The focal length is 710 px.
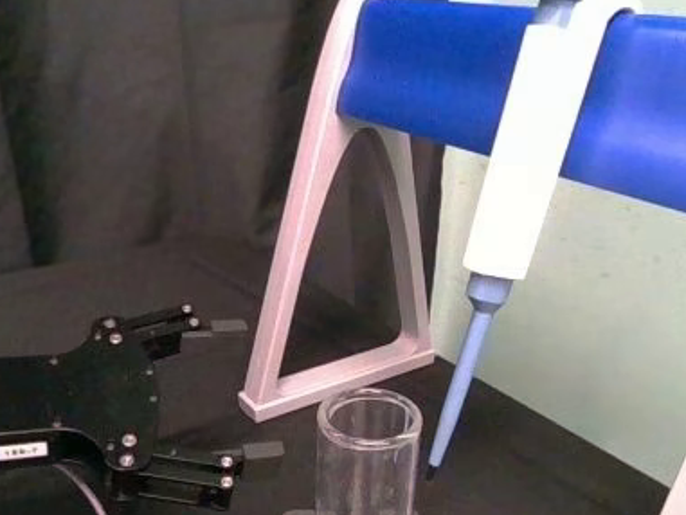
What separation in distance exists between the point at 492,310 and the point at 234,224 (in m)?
0.532

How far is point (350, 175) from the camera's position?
33.69 inches

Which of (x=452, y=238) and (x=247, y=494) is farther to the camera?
(x=452, y=238)

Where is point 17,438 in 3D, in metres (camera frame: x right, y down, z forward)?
(-0.134, 0.074, 0.278)

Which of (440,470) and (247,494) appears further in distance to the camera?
(440,470)

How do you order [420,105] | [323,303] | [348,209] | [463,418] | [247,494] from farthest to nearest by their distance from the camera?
[348,209] → [323,303] → [463,418] → [247,494] → [420,105]

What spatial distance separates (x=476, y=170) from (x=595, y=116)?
0.604 meters

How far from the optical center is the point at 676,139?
0.278 metres

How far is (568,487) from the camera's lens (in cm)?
44.5

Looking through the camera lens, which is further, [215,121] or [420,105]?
[215,121]

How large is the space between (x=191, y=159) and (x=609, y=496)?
20.77 inches

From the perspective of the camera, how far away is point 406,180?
0.500 m

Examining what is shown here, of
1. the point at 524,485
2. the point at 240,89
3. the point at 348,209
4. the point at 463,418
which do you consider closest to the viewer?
the point at 524,485

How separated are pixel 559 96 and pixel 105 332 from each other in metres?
0.223

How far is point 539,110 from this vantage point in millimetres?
290

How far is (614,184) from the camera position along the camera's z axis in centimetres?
29.5

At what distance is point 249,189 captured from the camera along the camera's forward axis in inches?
31.63

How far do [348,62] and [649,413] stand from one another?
585 mm

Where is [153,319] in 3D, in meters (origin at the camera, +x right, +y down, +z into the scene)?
(-0.094, 0.031, 0.346)

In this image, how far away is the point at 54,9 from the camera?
2.105 ft

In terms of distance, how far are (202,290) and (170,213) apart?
142mm

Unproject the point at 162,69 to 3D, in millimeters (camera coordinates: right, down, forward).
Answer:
(-181, -188, 714)

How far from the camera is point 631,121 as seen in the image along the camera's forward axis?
0.291 meters
